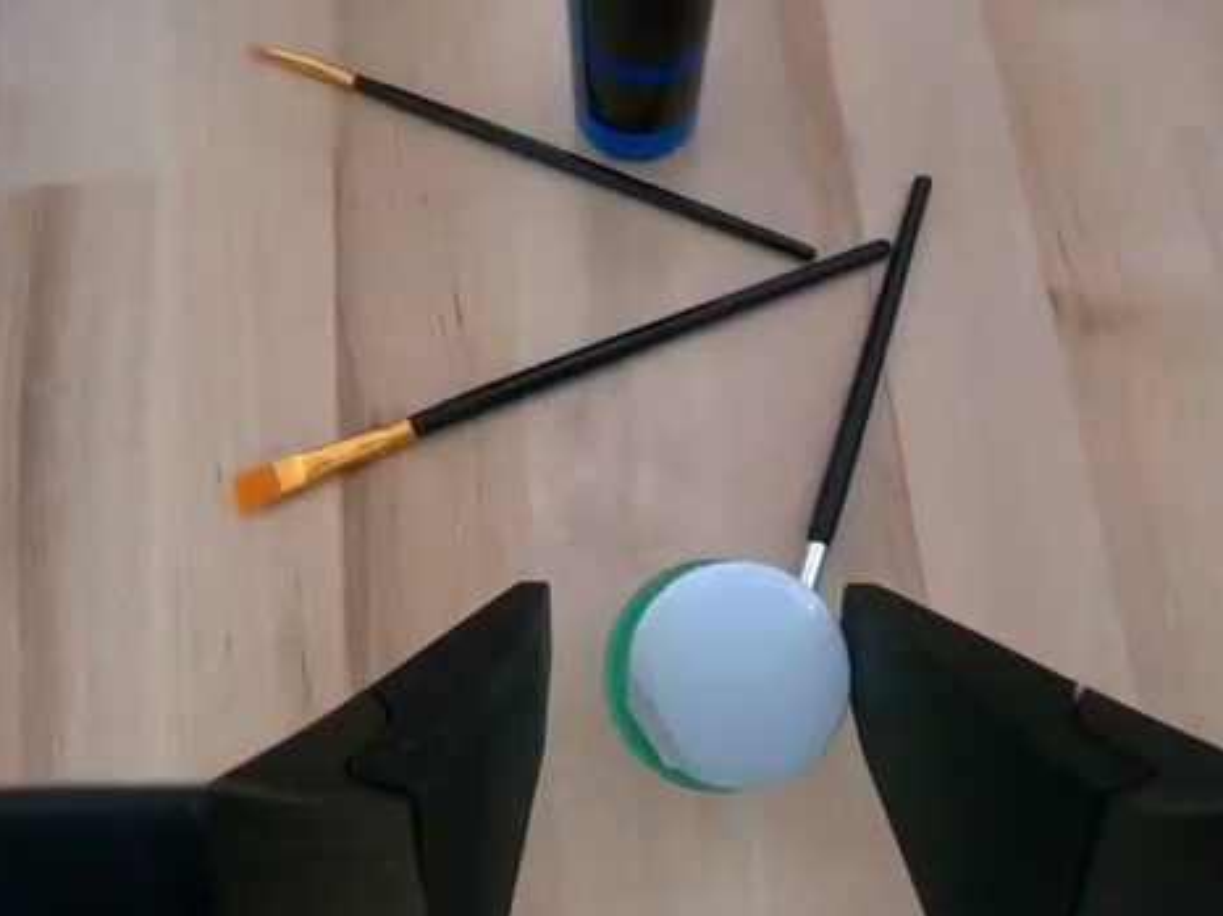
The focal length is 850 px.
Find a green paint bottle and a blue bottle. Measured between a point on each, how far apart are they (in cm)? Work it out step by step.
Green paint bottle: at (736, 675), depth: about 9.6 cm
Blue bottle: at (644, 64), depth: about 18.9 cm
Offset across the image: about 11.5 cm
Depth offset = 18.9 - 9.6 = 9.3 cm
Straight-line distance = sqrt(offset across the image^2 + depth offset^2) = sqrt(11.5^2 + 9.3^2) = 14.8 cm
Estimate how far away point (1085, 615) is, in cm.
19.7
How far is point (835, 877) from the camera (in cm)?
18.3
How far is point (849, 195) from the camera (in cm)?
22.2
